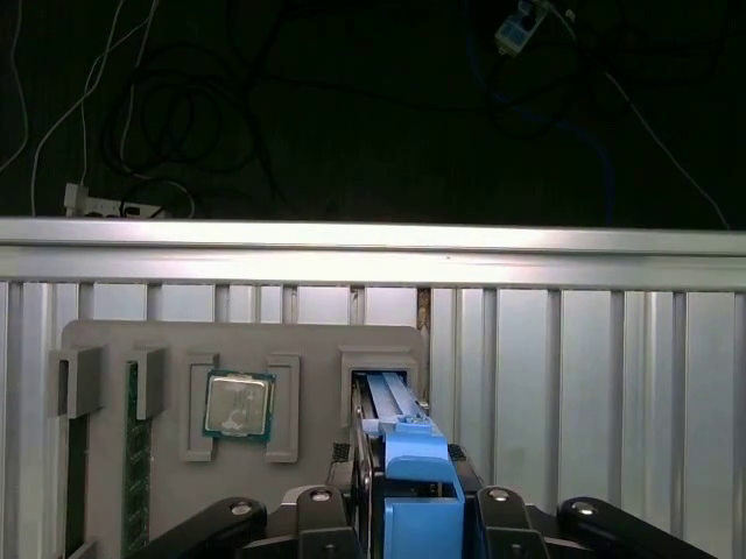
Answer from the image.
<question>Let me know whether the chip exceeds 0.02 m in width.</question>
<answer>Yes</answer>
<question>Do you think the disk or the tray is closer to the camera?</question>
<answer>The disk</answer>
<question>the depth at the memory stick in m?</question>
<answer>0.243 m</answer>
